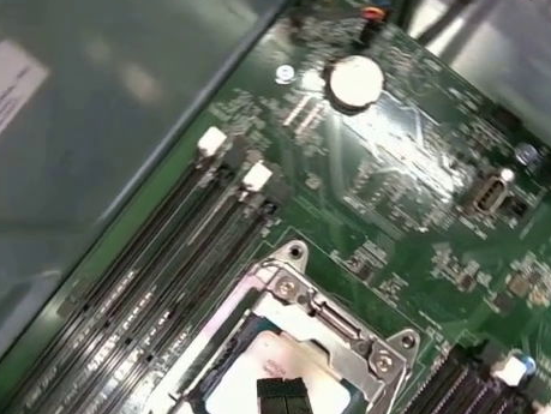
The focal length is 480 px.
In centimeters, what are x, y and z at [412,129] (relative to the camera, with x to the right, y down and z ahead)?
(5.4, -3.1, 19.1)

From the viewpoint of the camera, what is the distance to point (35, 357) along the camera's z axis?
0.576 ft

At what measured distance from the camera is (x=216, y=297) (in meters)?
0.18

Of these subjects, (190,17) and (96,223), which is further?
(96,223)

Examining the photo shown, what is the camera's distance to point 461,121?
19.2 cm

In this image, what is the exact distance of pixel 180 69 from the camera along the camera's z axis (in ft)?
0.47

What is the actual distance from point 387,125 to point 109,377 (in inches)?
5.71

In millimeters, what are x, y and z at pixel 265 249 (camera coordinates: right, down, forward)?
(-4, 16, 185)

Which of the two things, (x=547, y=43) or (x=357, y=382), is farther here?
(x=547, y=43)

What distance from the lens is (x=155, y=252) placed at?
180mm

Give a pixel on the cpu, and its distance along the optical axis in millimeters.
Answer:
[231, 394], 174 millimeters

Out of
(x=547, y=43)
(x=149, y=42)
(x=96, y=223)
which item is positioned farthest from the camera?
(x=547, y=43)

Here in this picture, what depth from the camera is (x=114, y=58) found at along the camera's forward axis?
0.10 metres

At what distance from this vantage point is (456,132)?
19.2 centimetres

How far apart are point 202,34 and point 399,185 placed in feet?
0.32

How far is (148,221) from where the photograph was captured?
17.9cm

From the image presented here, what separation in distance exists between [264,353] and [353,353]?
1.31 inches

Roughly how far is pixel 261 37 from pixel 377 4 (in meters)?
0.06
